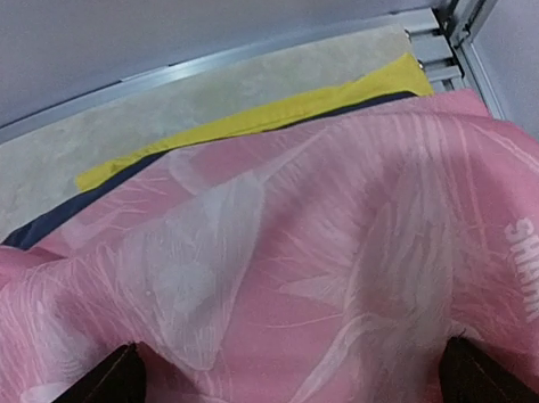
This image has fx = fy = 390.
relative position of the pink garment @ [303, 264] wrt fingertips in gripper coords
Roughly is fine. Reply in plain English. Looks like 0 cm right, 2 cm up and 2 cm forward.
